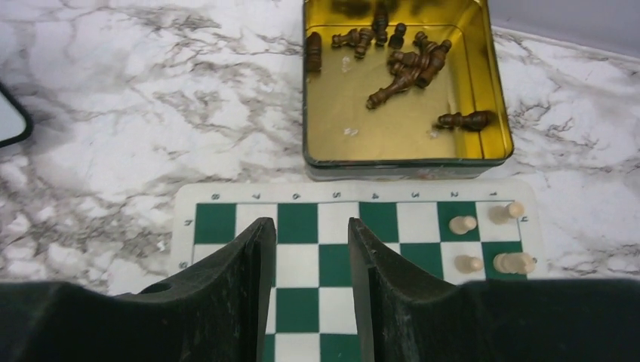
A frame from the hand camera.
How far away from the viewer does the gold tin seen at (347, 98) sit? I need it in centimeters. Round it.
Roughly 33 centimeters.

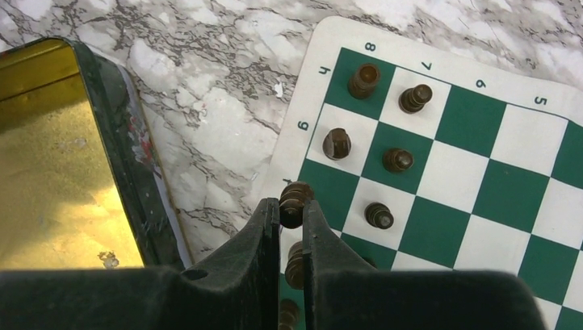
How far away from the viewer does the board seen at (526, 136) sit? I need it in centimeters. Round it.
Roughly 21 centimeters.

